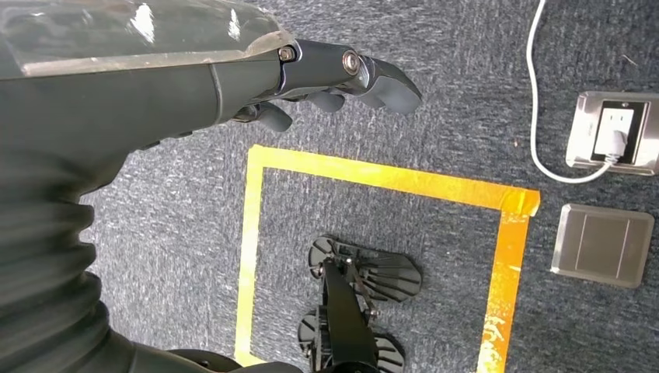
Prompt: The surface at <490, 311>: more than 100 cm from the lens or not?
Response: no

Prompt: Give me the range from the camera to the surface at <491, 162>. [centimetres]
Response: 59.1 cm

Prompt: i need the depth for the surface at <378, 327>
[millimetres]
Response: 713 mm

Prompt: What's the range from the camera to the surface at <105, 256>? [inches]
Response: 40.7 in

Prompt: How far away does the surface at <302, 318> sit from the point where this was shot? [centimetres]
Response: 77.7 cm

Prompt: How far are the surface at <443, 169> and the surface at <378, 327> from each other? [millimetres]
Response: 358 mm

